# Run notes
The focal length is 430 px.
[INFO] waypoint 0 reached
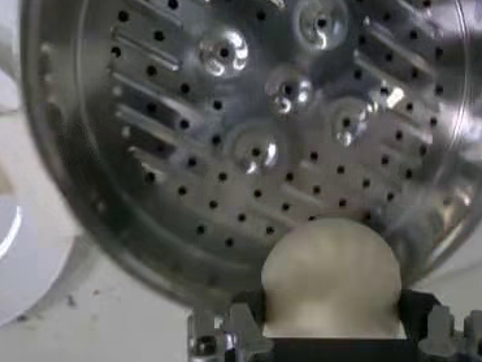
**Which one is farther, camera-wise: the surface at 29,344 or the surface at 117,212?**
The surface at 29,344 is the more distant one.

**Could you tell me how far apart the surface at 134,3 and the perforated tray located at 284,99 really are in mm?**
About 109 mm.

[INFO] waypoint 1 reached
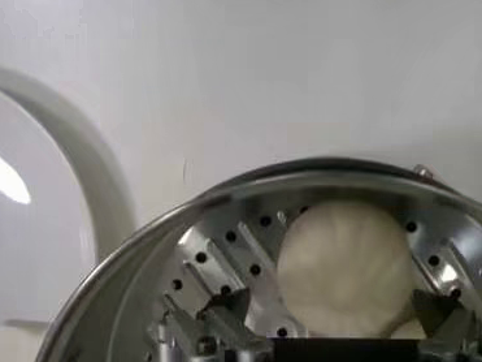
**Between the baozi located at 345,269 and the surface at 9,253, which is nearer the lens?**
The baozi located at 345,269.

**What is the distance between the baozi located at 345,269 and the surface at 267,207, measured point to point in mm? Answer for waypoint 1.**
Straight line: 66 mm.

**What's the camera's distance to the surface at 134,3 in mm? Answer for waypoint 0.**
Estimated at 281 mm.

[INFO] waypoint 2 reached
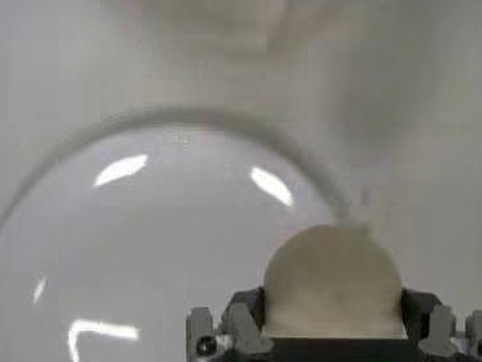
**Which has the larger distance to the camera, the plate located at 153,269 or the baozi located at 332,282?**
It's the plate.

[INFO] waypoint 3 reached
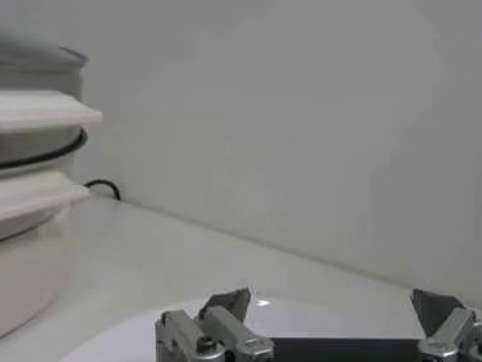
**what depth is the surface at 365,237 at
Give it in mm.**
Looks like 522 mm.

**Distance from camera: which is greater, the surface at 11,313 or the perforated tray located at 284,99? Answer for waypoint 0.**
My answer is the surface at 11,313.

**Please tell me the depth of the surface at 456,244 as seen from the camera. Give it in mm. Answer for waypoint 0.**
That's 259 mm.

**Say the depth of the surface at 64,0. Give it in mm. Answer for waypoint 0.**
Looks like 253 mm.

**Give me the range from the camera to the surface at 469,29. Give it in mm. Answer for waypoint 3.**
About 428 mm from the camera.

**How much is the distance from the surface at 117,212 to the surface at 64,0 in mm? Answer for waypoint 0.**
approx 122 mm

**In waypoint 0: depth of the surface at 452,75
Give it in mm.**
Maybe 281 mm.

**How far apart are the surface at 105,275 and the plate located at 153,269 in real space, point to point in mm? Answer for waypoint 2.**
The distance is about 41 mm.

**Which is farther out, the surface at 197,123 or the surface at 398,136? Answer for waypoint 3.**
The surface at 197,123 is deeper.

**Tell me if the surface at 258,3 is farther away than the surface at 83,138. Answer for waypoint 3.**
Yes.

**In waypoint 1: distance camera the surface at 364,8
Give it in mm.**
It's about 369 mm away.

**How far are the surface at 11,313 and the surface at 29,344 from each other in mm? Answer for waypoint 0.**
The distance is about 48 mm.

